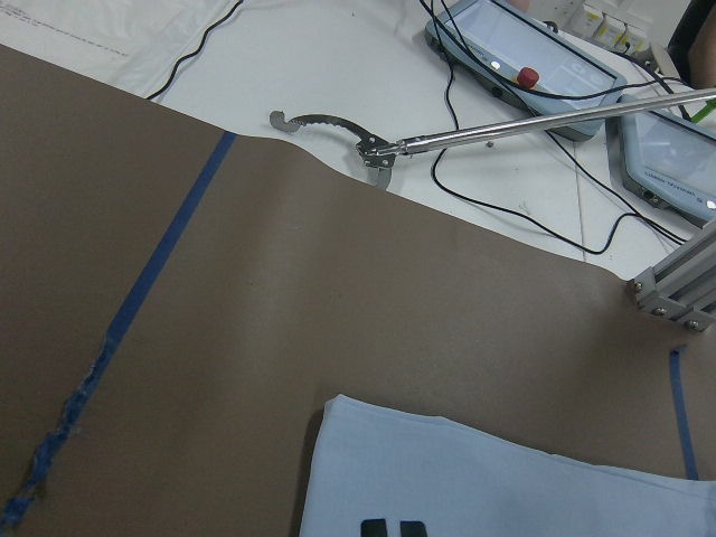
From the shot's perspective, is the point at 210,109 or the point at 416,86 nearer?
the point at 210,109

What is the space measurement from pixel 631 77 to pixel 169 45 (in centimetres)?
79.7

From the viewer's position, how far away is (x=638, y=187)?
727 millimetres

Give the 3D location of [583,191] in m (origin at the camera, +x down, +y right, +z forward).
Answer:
(-0.108, 0.304, 0.704)

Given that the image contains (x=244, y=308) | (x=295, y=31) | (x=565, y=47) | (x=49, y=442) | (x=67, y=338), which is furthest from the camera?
(x=565, y=47)

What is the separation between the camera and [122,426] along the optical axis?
0.901 feet

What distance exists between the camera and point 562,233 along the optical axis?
2.103 ft

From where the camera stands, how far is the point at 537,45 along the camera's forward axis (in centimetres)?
84.0

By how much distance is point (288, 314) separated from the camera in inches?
13.51

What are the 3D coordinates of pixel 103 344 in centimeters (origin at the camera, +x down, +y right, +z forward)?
(4.1, -14.5, 29.6)

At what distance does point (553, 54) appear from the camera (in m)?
0.839

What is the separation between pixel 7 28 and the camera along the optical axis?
21.82 inches

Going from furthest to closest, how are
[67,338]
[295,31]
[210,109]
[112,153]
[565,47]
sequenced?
[565,47] → [295,31] → [210,109] → [112,153] → [67,338]

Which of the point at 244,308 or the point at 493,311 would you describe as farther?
the point at 493,311

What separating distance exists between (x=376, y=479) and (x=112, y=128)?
31.0 cm

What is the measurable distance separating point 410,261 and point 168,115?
0.222m

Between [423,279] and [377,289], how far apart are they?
0.041 metres

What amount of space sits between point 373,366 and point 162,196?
0.618 ft

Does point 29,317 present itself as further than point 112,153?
No

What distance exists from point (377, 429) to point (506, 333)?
0.133m

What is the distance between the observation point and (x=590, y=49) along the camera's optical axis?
93.7cm

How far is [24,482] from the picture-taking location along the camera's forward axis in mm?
248

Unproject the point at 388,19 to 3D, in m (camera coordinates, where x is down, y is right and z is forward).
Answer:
(-0.390, 0.047, 0.804)
